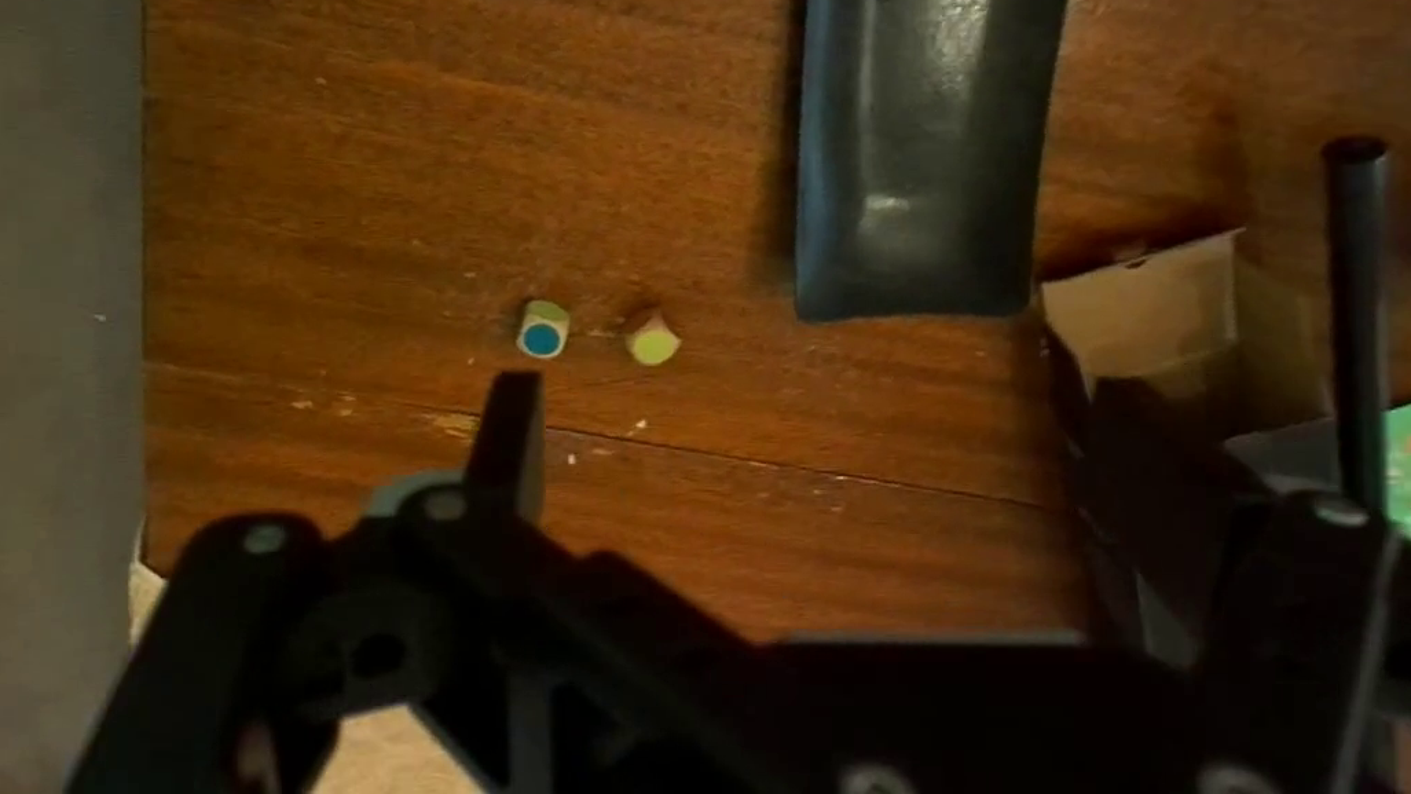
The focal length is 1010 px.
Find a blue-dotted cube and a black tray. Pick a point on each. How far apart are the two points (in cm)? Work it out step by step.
Blue-dotted cube: at (545, 329), depth ≈ 44.7 cm
Black tray: at (927, 134), depth ≈ 41.6 cm
Offset across the image ≈ 17.9 cm
Depth offset = 44.7 - 41.6 = 3.1 cm
Total distance = √(offset across the image² + depth offset²) = √(17.9² + 3.1²) = 18.2 cm
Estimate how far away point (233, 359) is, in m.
0.468
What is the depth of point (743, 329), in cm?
46.9
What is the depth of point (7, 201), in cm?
118.1
